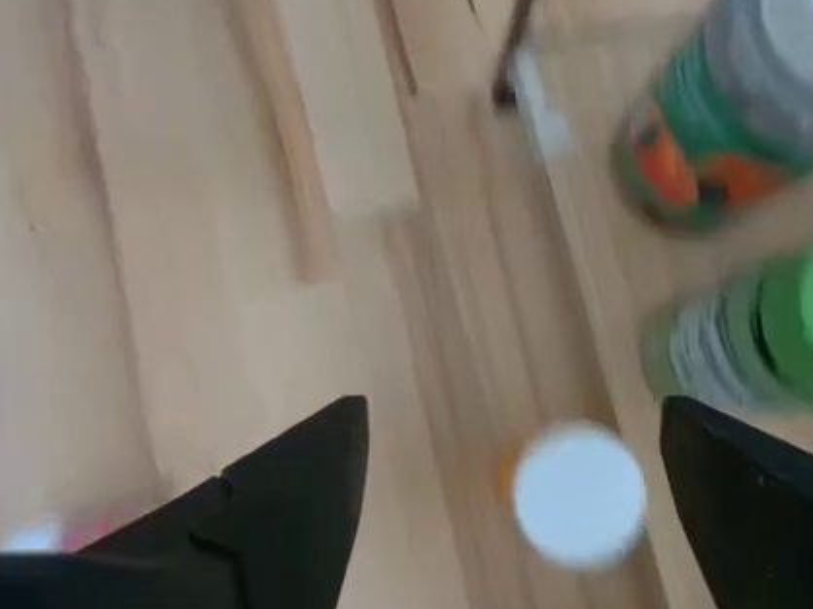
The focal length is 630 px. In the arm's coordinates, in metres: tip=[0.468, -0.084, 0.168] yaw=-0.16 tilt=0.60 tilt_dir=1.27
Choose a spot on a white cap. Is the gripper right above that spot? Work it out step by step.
White cap: pixel (580, 495)
Going straight down, the gripper lands at: (450, 442)
Offset right in the picture ≈ 0.038 m
Offset up in the picture ≈ -0.018 m
Picture right, in the arm's axes = (cos(yaw), sin(yaw)) = (cos(-0.16), sin(-0.16)) = (0.987, -0.159)
Picture up, in the arm's axes = (-sin(yaw), cos(yaw)) = (0.159, 0.987)
Move = offset right * picture right + offset up * picture up = 0.038 * (0.987, -0.159) + (-0.018) * (0.159, 0.987) = (0.035, -0.024) m
New position = tip + move = (0.468, -0.084) + (0.035, -0.024) = (0.503, -0.108) m
Distance to move = sqrt(0.035^2 + (-0.024)^2) = 0.042 m
Lined up (within 0.02 m)? 0.042 >= 0.02, so no
